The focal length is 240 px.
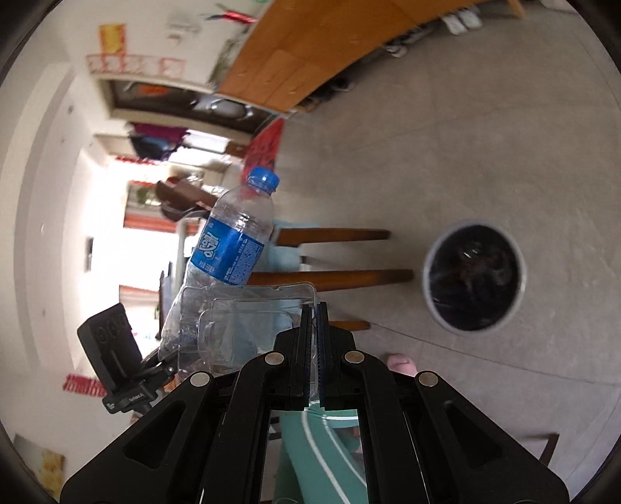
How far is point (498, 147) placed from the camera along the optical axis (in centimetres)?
54.4

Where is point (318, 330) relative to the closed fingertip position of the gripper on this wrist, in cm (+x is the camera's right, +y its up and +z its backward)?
(0.1, 0.4, 3.2)

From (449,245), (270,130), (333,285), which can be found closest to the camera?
(449,245)

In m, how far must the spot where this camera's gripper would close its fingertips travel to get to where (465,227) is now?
0.469

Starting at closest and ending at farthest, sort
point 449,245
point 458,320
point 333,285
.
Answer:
point 458,320
point 449,245
point 333,285

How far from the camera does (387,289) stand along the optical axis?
89.5 cm

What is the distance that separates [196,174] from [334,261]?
13.577 feet

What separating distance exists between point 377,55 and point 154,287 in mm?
6405

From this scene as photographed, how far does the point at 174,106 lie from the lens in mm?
2121

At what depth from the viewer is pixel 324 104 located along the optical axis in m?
1.452

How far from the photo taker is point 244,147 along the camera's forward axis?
9.742 ft

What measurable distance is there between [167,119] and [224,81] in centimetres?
175.2

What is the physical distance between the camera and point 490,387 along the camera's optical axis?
478mm

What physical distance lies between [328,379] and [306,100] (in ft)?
6.195

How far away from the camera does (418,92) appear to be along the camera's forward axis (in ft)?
2.668

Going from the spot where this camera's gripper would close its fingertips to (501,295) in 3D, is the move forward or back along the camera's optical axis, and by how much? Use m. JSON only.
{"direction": "forward", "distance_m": 0.258}

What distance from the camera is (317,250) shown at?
1.327 m

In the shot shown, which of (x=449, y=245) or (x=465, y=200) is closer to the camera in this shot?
(x=449, y=245)

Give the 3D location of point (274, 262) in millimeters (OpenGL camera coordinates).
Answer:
(-118, -26, -728)

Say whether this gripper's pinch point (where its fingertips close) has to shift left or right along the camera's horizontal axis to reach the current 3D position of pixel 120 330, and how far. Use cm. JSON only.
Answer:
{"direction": "left", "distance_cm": 23.1}

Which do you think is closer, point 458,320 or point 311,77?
point 458,320

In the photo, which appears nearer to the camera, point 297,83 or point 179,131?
point 297,83

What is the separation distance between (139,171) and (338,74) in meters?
4.701

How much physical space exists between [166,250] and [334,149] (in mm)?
5687

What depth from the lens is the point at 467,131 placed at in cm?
64.2

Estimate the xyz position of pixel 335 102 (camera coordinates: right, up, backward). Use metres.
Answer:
(0.147, 0.999, -1.349)

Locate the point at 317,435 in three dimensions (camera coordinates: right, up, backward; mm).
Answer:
(9, -388, -401)
